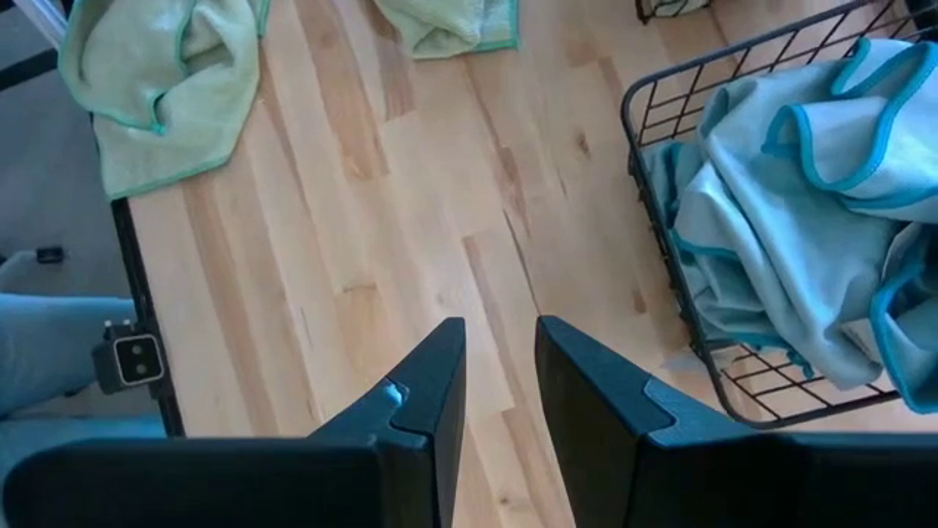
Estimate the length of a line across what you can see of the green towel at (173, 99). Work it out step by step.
Actual span ≈ 17.7 cm
Edges: (76, 99), (251, 99)
Apparent span = 251 − 76 = 175 px
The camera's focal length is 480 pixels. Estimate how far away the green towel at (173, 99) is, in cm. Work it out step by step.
Depth = focal length × actual span / apparent span = 480 × 17.7 / 175 = 48.5 cm
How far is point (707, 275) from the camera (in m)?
0.32
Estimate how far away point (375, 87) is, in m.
0.45
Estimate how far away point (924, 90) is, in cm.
25.9
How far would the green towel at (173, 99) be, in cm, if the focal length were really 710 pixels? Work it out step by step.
Depth = focal length × actual span / apparent span = 710 × 17.7 / 175 = 71.8 cm
